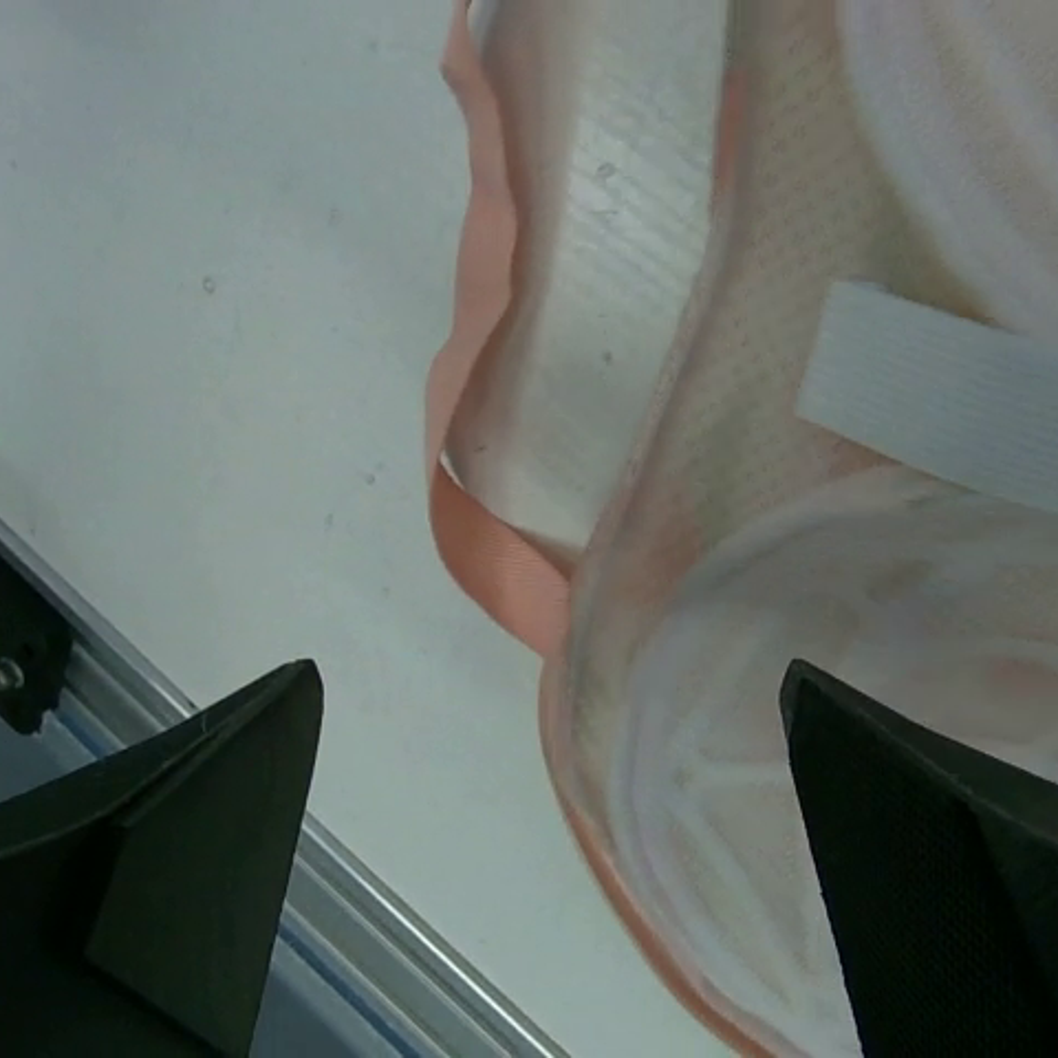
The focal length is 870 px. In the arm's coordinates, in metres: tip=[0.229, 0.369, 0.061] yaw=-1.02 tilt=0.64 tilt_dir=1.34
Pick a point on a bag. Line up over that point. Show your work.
Bag: pixel (929, 468)
Going straight down, the gripper lands at: (652, 540)
Error right in the image ≈ 0.053 m
Error up in the image ≈ 0.033 m
Image right, in the arm's axes = (cos(yaw), sin(yaw)) = (cos(-1.02), sin(-1.02)) = (0.523, -0.852)
Image up, in the arm's axes = (-sin(yaw), cos(yaw)) = (0.852, 0.523)
Move = error right × image right + error up × image up = 0.053 × (0.523, -0.852) + 0.033 × (0.852, 0.523) = (0.056, -0.028) m
New position = tip + move = (0.229, 0.369) + (0.056, -0.028) = (0.285, 0.341) m
Length of the move = √(0.056² + (-0.028)²) = 0.063 m
Lined up already (within 0.02 m)? 0.063 ≥ 0.02, so no
